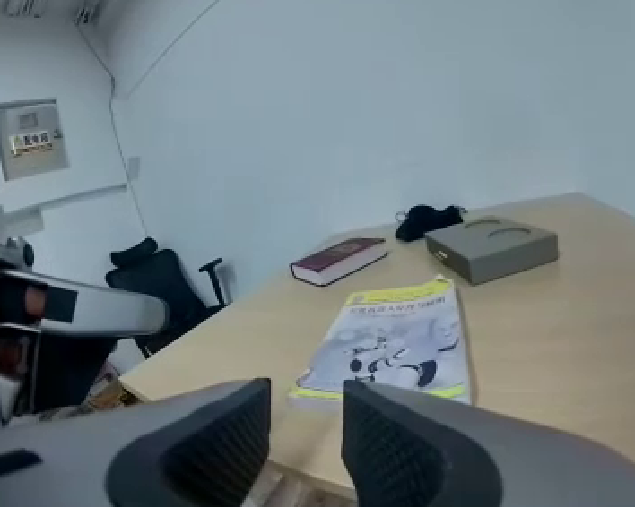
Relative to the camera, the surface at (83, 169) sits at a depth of 1.5 m.
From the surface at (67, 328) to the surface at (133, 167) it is 2.2 m.
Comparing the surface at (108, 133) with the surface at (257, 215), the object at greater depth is the surface at (108, 133).
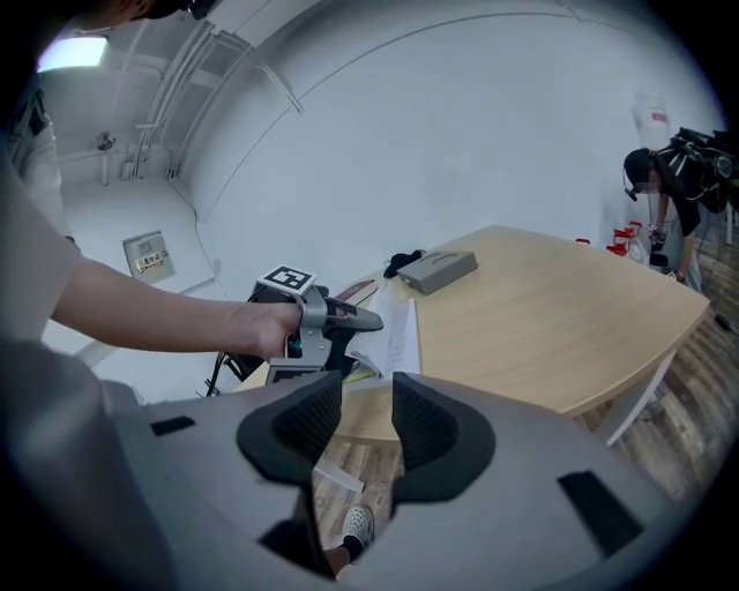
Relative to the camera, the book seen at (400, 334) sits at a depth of 0.3 m.
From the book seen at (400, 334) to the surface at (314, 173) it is 1.2 m.
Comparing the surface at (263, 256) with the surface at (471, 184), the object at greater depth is the surface at (263, 256).
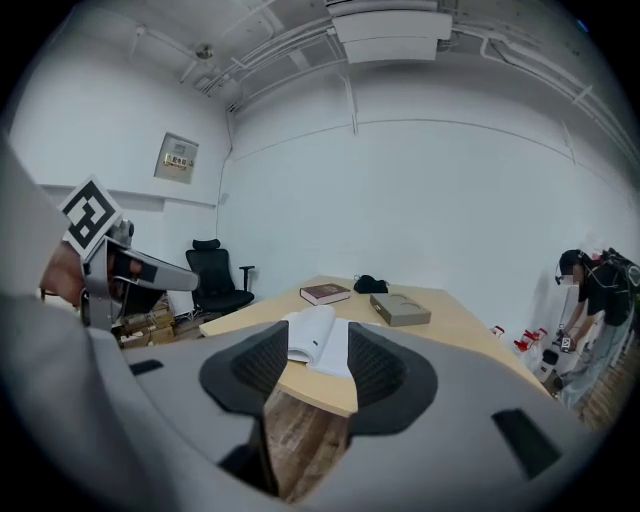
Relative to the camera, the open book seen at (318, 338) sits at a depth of 0.4 m.
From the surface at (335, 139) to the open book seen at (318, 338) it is 1.5 m.
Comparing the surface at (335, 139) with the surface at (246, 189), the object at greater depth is the surface at (246, 189).
